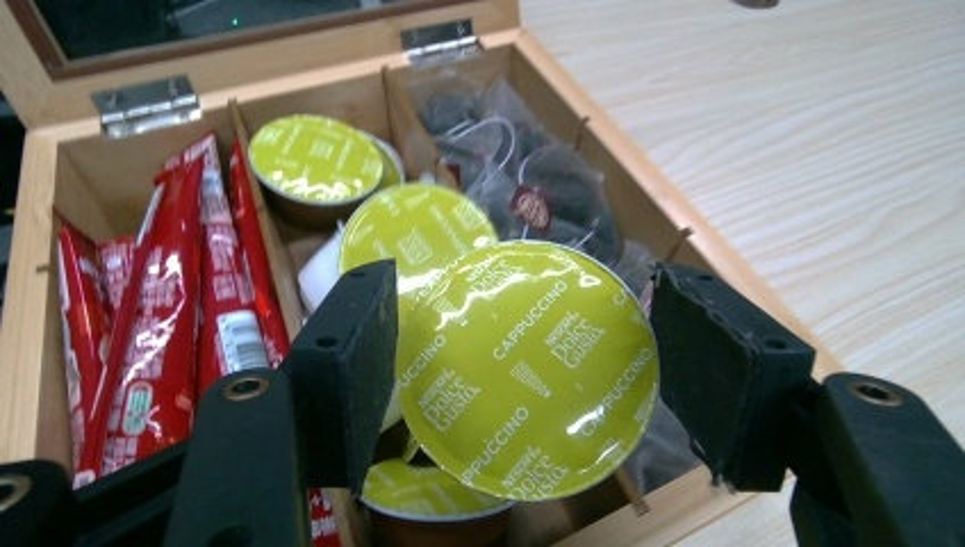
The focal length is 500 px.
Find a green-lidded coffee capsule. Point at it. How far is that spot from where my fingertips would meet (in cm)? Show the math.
Where the fingertips would meet: pixel (524, 306), depth ≈ 11.4 cm
Green-lidded coffee capsule: pixel (524, 363), depth ≈ 8.4 cm
Ahead = object depth - fingertip depth = 8.4 - 11.4 = -3.0 cm
Right of the fingertips ≈ -0.2 cm
Down from the fingertips ≈ 0.8 cm
Total distance = √(ahead² + right² + down²) = √((-3.0)² + (-0.2)² + 0.8²) = 3.1 cm
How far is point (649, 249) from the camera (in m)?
0.197
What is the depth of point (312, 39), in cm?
22.9
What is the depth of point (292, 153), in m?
0.203
